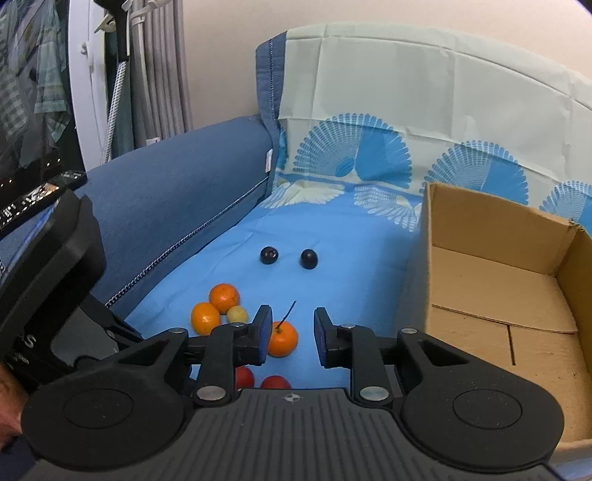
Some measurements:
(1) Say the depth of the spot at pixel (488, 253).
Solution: Close to 34.8 cm.
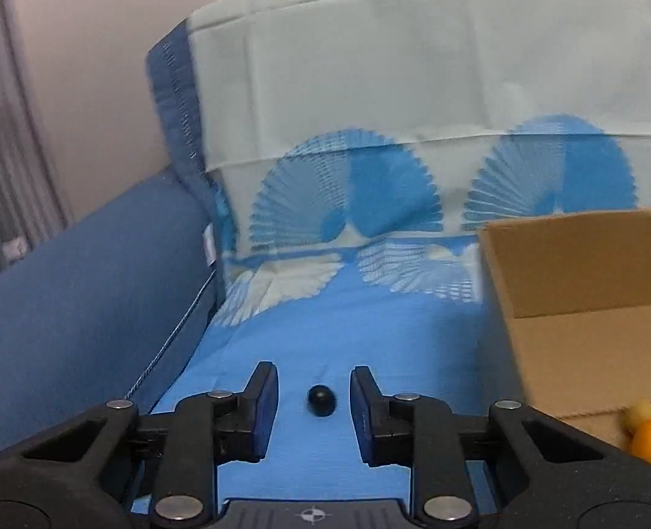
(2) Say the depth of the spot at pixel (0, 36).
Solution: Close to 70.6 cm.
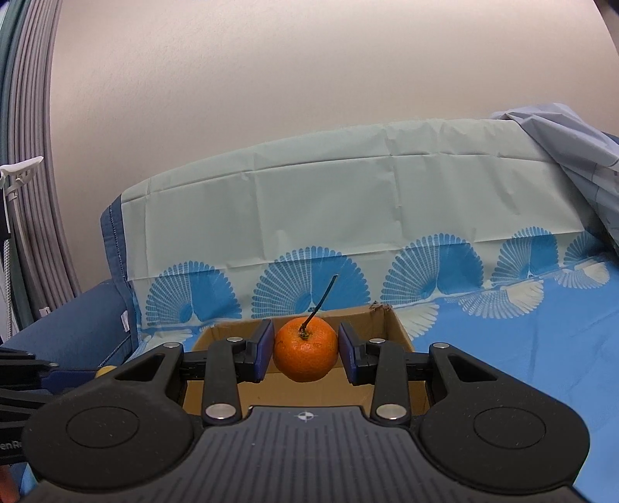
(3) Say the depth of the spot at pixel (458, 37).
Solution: Close to 65.3 cm.
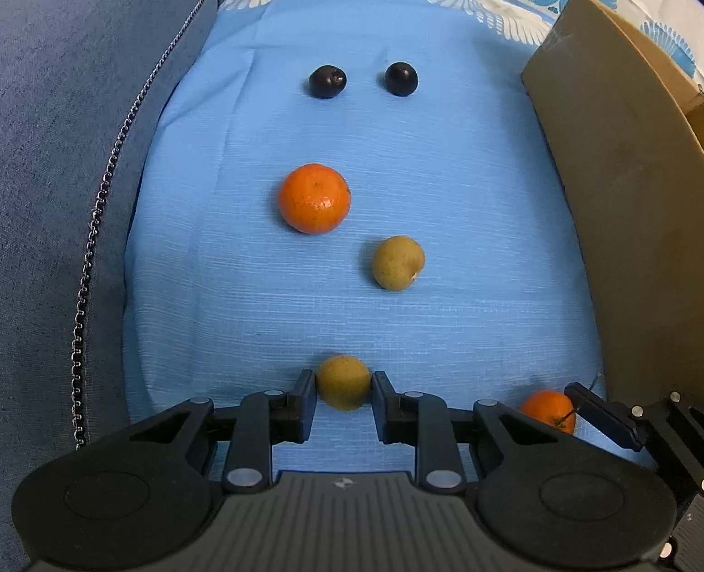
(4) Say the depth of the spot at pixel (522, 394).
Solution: Close to 18.1 cm.
